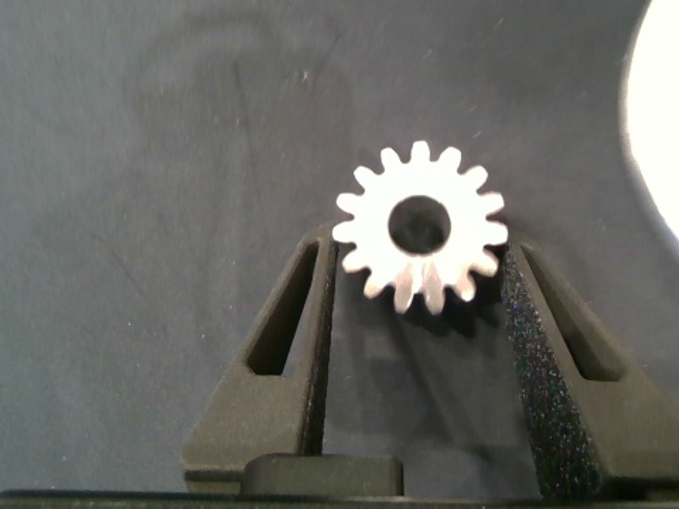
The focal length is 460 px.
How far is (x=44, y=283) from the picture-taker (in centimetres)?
15.2

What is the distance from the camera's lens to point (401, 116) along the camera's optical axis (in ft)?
0.451

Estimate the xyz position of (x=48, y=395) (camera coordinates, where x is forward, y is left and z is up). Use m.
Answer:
(0.152, 0.091, -0.044)

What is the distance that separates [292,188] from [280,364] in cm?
6.5

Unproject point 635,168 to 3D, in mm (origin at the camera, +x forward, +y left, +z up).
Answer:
(129, -88, 25)

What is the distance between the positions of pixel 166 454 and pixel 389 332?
0.079 m

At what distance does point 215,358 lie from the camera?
0.145 meters

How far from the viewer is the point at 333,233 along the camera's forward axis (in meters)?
0.120

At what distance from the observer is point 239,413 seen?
0.072 meters

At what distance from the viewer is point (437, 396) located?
0.446 feet

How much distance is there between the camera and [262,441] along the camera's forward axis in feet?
0.224

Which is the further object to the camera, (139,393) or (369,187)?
(139,393)

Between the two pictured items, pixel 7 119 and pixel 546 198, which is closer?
pixel 546 198

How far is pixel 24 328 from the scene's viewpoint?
0.153 metres

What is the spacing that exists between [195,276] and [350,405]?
0.062 meters

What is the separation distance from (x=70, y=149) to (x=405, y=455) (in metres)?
0.142

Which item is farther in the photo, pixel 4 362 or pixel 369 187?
pixel 4 362

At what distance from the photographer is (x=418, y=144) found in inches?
4.74

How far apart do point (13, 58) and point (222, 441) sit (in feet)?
0.499

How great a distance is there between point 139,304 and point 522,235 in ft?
0.392

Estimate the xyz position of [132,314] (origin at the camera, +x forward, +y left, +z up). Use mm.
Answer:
(148, 64, -19)
